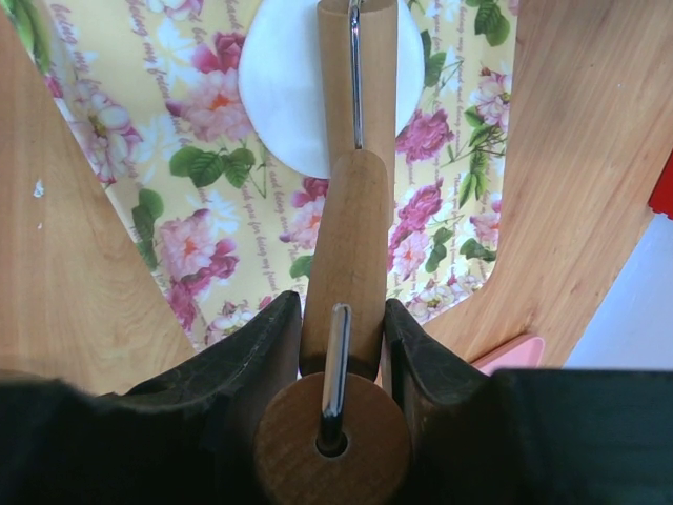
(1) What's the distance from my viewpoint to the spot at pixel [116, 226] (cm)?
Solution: The spot at pixel [116, 226] sits about 20.0cm away.
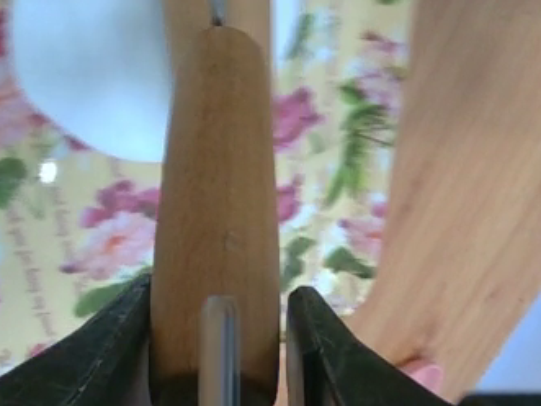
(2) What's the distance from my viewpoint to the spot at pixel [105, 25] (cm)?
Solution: The spot at pixel [105, 25] sits about 21.0cm away.
